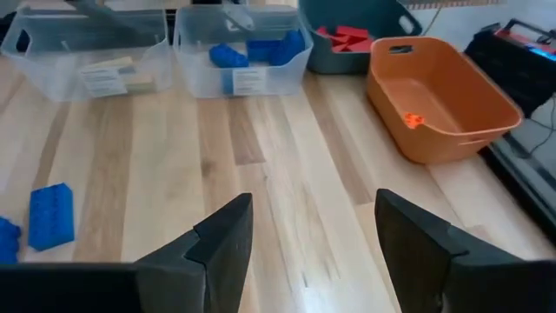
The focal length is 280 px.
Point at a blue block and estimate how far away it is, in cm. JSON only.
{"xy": [50, 205], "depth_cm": 29.2}
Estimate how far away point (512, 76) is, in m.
1.715
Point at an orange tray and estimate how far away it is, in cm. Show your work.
Position in the image: (445, 109)
Edges: (385, 123), (474, 65)
Span in pixels = √((474 − 385)² + (123 − 65)²) = 106 px
Actual span ≈ 16.1 cm
Depth = focal length × actual span / span in pixels = 280 × 16.1 / 106 = 42.5 cm
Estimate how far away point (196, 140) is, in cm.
39.1
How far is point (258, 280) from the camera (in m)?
0.287
